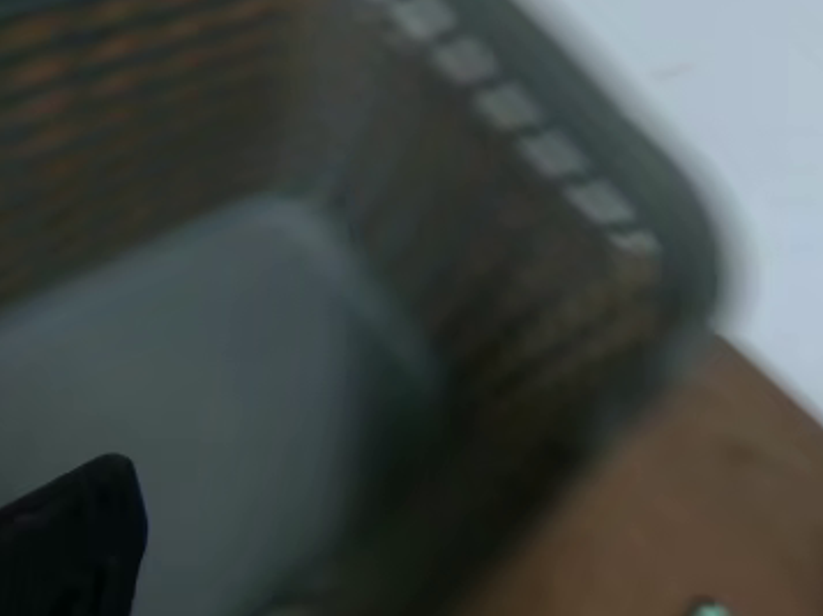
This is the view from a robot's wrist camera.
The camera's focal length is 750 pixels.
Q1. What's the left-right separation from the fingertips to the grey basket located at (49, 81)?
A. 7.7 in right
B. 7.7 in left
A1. B

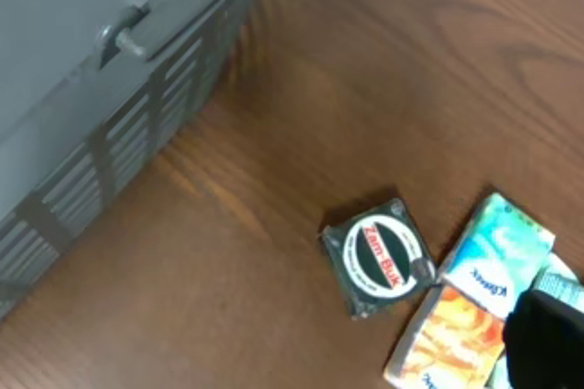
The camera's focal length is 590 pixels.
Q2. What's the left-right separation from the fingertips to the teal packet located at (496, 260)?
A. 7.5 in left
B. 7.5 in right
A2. B

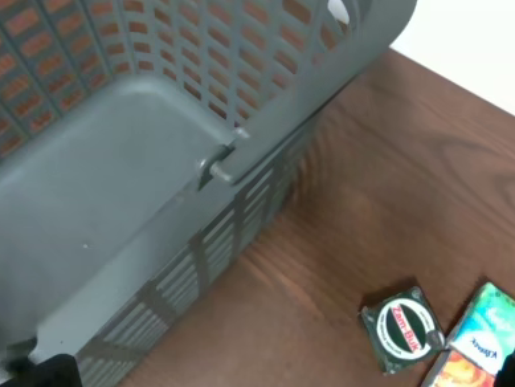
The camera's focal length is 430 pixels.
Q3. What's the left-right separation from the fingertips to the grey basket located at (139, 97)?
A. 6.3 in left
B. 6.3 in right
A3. A

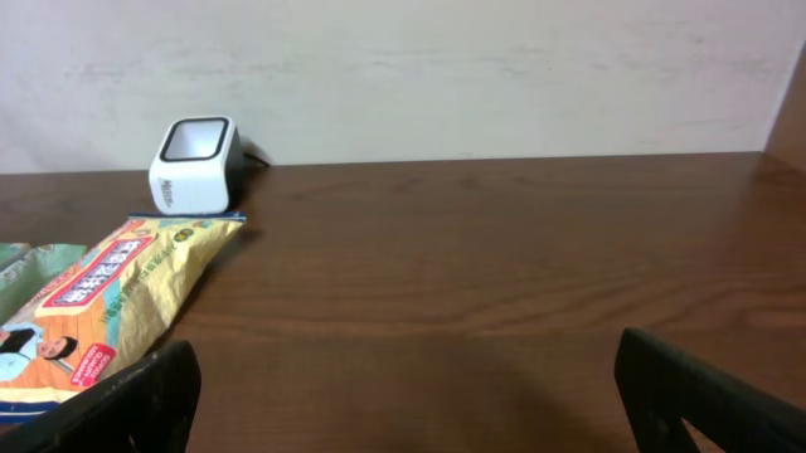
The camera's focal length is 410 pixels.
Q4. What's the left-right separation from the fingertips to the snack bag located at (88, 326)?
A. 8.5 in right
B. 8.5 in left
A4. B

